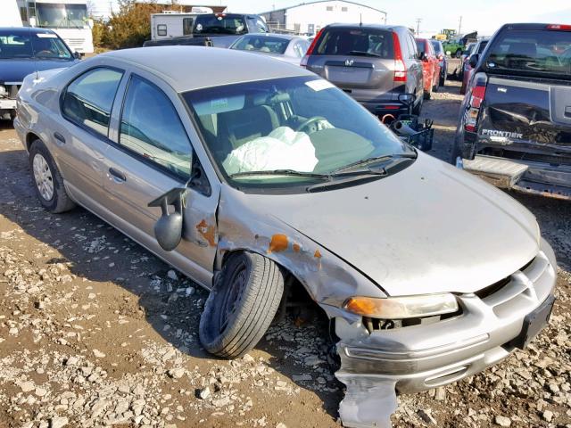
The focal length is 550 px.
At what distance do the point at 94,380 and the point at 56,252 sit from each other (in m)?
1.74

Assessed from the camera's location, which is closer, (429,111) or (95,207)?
(95,207)

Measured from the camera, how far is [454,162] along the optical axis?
216 inches

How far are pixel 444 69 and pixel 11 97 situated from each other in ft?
44.5

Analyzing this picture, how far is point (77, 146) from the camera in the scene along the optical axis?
4.21 m

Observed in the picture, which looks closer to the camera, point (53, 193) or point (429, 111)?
point (53, 193)

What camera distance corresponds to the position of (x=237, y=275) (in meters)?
3.04

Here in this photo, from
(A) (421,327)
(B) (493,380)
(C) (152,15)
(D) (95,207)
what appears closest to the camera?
(A) (421,327)

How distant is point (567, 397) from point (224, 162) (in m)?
2.24

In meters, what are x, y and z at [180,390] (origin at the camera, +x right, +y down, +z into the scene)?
(-0.54, 0.92, 2.84)

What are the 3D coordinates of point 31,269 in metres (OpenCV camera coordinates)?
(-1.89, 0.42, 4.07)

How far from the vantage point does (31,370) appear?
2.99 meters

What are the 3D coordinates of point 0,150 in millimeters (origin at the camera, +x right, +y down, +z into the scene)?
(-3789, -848, 7266)

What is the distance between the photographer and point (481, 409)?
9.05 ft

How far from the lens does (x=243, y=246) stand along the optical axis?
117 inches

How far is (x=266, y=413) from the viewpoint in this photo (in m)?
2.69

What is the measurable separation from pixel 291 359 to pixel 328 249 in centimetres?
80

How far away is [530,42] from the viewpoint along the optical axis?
213 inches

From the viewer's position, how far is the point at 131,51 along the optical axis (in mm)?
4262

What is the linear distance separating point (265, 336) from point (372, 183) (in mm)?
1118

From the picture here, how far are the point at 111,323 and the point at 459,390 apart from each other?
2089 millimetres

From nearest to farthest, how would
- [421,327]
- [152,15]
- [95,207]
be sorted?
[421,327] < [95,207] < [152,15]
